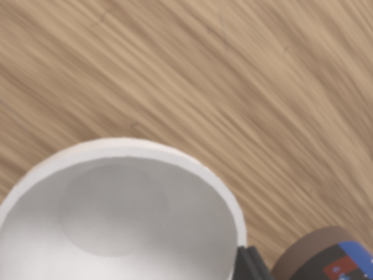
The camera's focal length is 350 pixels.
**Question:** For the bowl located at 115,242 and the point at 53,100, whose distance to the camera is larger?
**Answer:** The bowl located at 115,242

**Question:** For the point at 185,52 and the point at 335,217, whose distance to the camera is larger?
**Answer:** The point at 335,217

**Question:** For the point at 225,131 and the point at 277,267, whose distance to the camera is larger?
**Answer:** The point at 277,267

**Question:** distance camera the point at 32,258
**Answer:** About 12.2 centimetres

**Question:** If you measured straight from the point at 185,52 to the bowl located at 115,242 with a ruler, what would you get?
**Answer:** About 8.3 centimetres

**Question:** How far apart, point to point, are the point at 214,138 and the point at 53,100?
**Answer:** About 6.4 centimetres

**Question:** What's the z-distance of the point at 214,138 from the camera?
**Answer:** About 14.2 centimetres

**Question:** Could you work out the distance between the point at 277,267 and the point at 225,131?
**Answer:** About 8.4 centimetres

